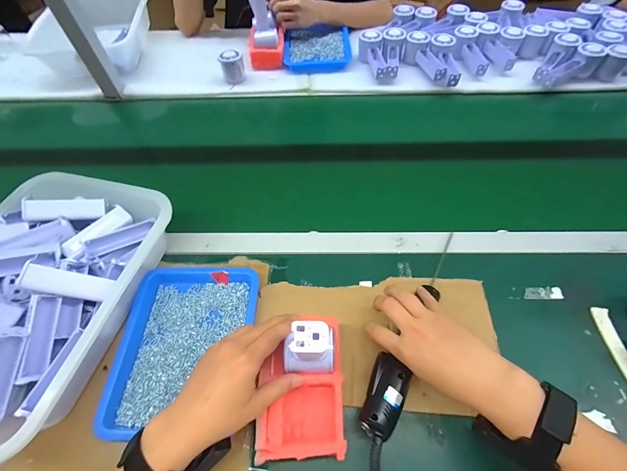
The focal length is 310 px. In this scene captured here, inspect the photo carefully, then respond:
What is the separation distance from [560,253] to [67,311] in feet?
2.393

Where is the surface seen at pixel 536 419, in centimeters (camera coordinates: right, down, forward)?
(19.8, 16.3, 27.3)

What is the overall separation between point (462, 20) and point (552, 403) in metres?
0.902

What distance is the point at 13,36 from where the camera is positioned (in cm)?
93.3

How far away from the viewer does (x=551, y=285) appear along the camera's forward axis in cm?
46.4

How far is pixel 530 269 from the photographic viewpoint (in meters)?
0.477

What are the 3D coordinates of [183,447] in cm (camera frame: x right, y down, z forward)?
(-11.9, 19.4, 28.3)

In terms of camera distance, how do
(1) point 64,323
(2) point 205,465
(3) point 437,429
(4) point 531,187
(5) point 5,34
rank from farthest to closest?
(5) point 5,34, (4) point 531,187, (1) point 64,323, (3) point 437,429, (2) point 205,465

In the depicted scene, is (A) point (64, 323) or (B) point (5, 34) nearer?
(A) point (64, 323)

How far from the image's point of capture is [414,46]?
76.3 centimetres

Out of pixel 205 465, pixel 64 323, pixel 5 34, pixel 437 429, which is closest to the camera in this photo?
pixel 205 465

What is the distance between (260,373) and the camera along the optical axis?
37.1 cm

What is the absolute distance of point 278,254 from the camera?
0.514 metres

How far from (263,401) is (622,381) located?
1.477 feet

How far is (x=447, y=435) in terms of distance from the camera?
1.215 feet

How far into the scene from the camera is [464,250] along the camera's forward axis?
1.616ft

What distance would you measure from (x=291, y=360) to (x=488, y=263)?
338 mm

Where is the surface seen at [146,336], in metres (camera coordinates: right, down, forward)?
(-0.236, 0.143, 0.440)

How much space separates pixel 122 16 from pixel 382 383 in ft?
3.366

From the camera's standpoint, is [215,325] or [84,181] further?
[84,181]

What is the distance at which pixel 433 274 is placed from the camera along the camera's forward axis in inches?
18.72

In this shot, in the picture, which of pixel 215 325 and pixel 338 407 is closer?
pixel 338 407

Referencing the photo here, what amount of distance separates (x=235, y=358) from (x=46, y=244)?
0.344 metres
